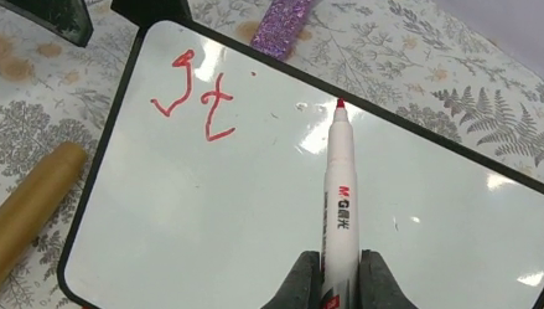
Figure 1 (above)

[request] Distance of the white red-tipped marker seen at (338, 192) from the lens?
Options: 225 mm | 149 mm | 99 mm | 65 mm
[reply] 149 mm
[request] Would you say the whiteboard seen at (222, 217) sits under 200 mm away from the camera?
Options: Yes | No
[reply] No
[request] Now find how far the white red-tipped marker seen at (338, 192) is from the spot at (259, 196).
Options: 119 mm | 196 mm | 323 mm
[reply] 196 mm
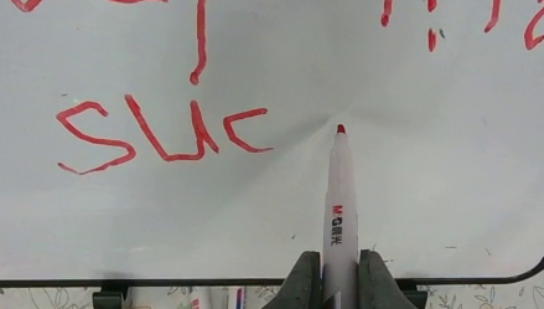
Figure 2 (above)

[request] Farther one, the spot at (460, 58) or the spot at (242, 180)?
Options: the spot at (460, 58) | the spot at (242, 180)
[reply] the spot at (242, 180)
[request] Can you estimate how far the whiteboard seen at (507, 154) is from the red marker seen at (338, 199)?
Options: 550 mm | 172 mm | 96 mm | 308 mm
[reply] 96 mm
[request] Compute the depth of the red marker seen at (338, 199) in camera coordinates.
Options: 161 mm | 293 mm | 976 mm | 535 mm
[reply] 161 mm
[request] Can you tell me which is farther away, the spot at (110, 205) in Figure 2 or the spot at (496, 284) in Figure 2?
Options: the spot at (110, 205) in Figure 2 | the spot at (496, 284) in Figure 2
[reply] the spot at (496, 284) in Figure 2
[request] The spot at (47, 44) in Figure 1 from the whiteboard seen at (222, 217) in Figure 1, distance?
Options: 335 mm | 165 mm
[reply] 335 mm
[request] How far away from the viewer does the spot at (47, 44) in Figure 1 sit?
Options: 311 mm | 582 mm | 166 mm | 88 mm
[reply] 582 mm
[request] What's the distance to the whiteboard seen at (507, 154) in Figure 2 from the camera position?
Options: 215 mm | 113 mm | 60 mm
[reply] 215 mm
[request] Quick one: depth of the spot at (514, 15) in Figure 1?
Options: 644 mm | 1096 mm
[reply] 644 mm
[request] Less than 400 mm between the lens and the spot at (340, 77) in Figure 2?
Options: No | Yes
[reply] Yes
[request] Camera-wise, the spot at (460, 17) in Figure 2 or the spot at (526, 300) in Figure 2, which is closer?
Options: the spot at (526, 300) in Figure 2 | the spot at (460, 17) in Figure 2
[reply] the spot at (460, 17) in Figure 2
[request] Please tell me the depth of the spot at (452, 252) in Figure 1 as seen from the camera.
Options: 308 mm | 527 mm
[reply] 308 mm
